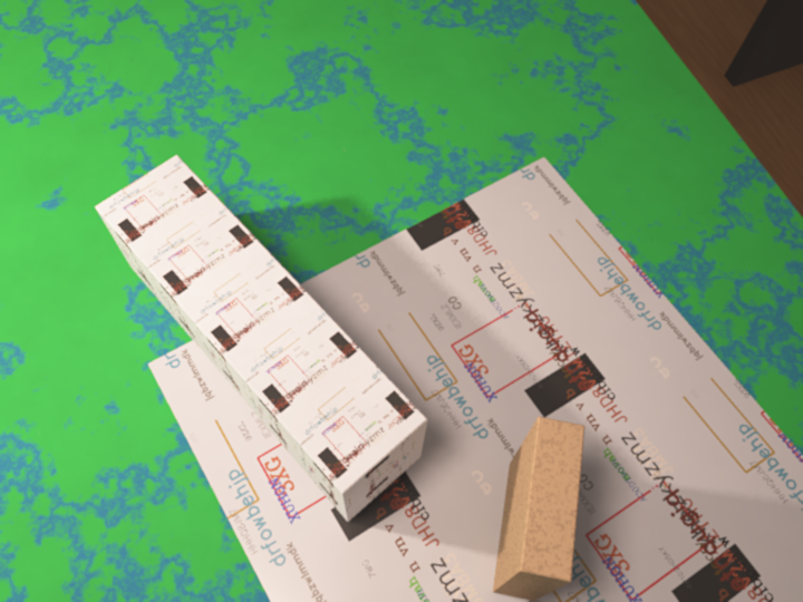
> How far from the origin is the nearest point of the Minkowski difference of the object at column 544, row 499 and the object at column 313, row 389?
Approximately 6.0 cm
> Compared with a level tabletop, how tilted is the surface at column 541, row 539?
Approximately 0 degrees
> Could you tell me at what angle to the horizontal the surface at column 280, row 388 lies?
Approximately 0 degrees
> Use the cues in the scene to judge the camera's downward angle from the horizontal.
Approximately 63 degrees
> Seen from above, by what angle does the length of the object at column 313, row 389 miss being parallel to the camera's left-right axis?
Approximately 48 degrees
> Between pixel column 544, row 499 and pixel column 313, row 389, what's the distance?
Approximately 14.7 cm
